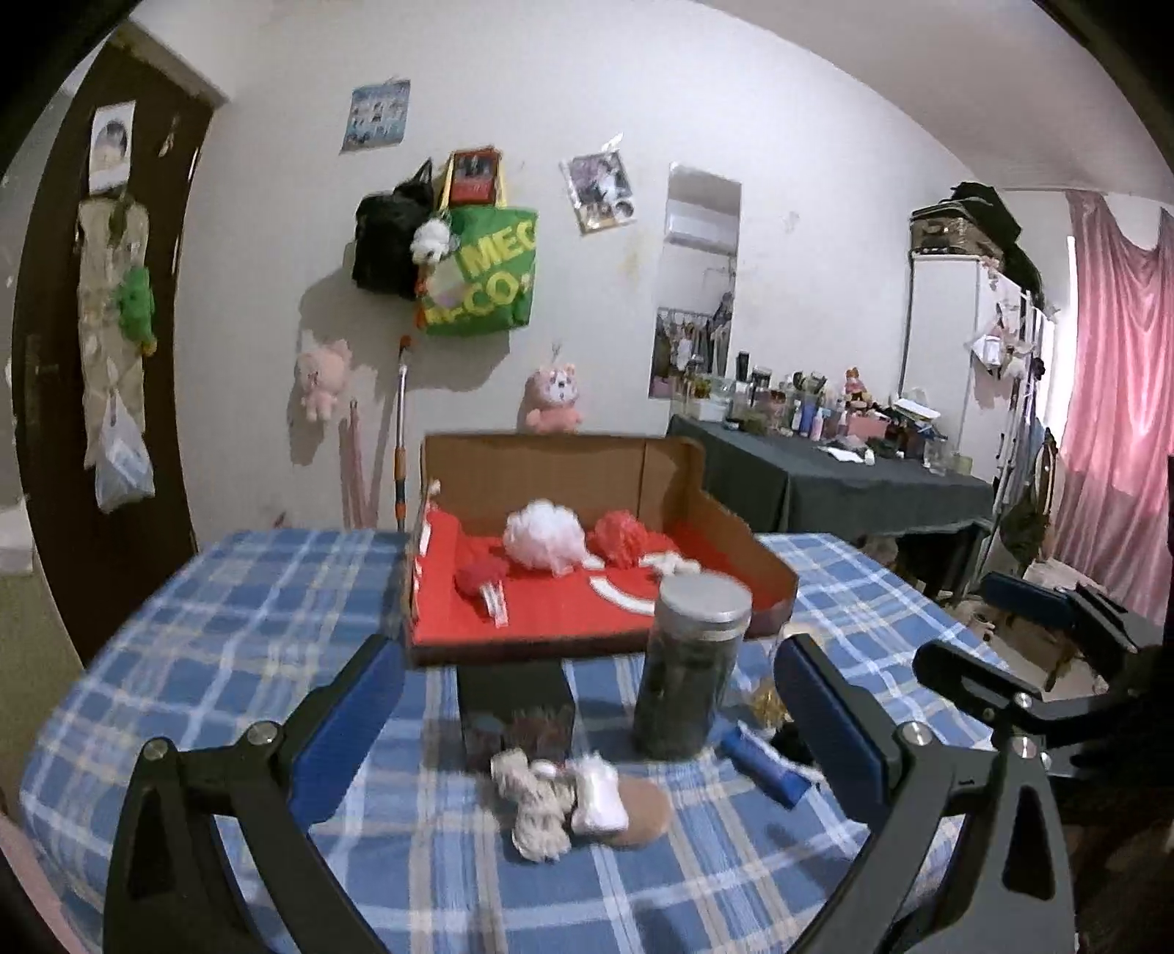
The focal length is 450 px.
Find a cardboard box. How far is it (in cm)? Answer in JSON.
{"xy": [491, 475], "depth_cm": 55.0}
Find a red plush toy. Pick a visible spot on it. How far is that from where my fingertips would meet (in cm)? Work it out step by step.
Where the fingertips would meet: pixel (587, 626), depth ≈ 13.1 cm
Red plush toy: pixel (621, 538), depth ≈ 53.0 cm
Ahead = object depth - fingertip depth = 53.0 - 13.1 = 39.9 cm
Right of the fingertips ≈ 4.0 cm
Down from the fingertips ≈ -0.1 cm
Distance = √(ahead² + right² + down²) = √(39.9² + 4.0² + (-0.1)²) = 40.1 cm
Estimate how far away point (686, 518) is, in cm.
62.0
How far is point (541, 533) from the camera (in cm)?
47.2
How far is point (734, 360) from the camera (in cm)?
153.7
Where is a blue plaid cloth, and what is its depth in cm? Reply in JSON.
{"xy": [263, 617], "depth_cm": 35.3}
